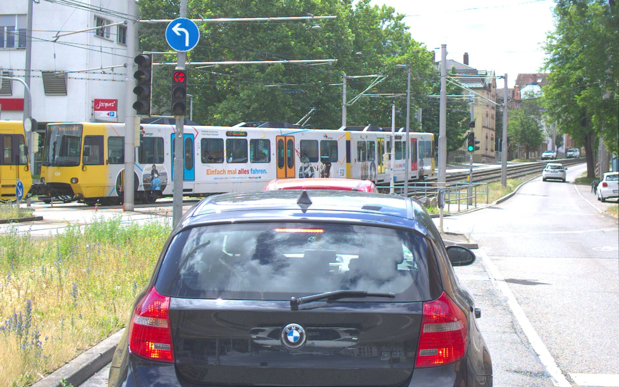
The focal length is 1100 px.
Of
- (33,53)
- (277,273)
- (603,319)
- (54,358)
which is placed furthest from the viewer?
(33,53)

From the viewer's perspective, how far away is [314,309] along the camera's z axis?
4.37 metres

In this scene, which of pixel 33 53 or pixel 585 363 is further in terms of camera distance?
pixel 33 53

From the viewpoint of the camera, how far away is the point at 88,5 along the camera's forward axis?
68.7 m

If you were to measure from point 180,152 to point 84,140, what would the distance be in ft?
13.5

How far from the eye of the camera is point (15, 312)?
390 inches

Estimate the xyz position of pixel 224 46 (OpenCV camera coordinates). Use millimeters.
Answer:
(-5680, -9712, 75485)

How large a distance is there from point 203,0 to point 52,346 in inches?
2785

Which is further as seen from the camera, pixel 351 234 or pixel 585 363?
pixel 585 363

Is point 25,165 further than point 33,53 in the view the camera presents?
No

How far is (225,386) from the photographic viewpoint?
445cm

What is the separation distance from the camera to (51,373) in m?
7.64

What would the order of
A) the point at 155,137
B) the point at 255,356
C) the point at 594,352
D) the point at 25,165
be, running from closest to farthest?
the point at 255,356 < the point at 594,352 < the point at 25,165 < the point at 155,137

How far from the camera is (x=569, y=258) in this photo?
20358 mm

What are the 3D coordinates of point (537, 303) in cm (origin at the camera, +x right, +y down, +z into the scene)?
(279, 137, 1335)

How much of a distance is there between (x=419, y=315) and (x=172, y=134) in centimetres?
4365

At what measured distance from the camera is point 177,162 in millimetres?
47695

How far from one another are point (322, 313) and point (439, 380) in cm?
54

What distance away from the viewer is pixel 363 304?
4423 mm

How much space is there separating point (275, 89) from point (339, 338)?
66.2 metres

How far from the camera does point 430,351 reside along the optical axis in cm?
443

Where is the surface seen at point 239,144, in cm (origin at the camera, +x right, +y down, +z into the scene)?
(-315, -204, 5088)

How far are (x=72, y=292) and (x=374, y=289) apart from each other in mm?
7002
